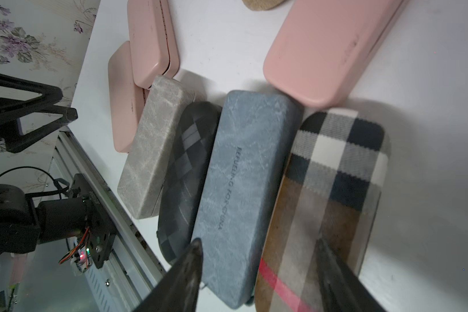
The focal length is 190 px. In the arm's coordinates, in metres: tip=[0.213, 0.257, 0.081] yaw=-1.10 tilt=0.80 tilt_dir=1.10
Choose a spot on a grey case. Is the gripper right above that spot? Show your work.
Grey case: pixel (260, 119)
Spot straight below the gripper: (286, 228)
Offset right in the picture ≈ -0.020 m
Offset up in the picture ≈ 0.073 m
Picture right, in the arm's axes = (cos(yaw), sin(yaw)) = (cos(-1.10), sin(-1.10)) = (0.454, -0.891)
Picture up, in the arm's axes = (-sin(yaw), cos(yaw)) = (0.891, 0.454)
Move = offset right × picture right + offset up × picture up = -0.020 × (0.454, -0.891) + 0.073 × (0.891, 0.454) = (0.056, 0.051) m
Goal = tip + move = (0.213, 0.257) + (0.056, 0.051) = (0.269, 0.308) m
Distance to move = √(0.056² + 0.051²) = 0.076 m
Lined up (within 0.02 m)? 0.076 ≥ 0.02, so no
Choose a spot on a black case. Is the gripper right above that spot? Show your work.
Black case: pixel (197, 126)
Spot straight below the gripper: (286, 228)
Offset right in the picture ≈ -0.092 m
Offset up in the picture ≈ 0.076 m
Picture right, in the arm's axes = (cos(yaw), sin(yaw)) = (cos(-1.10), sin(-1.10)) = (0.454, -0.891)
Picture up, in the arm's axes = (-sin(yaw), cos(yaw)) = (0.891, 0.454)
Move = offset right × picture right + offset up × picture up = -0.092 × (0.454, -0.891) + 0.076 × (0.891, 0.454) = (0.026, 0.116) m
Goal = tip + move = (0.213, 0.257) + (0.026, 0.116) = (0.239, 0.373) m
Distance to move = √(0.026² + 0.116²) = 0.119 m
Lined up (within 0.02 m)? 0.119 ≥ 0.02, so no
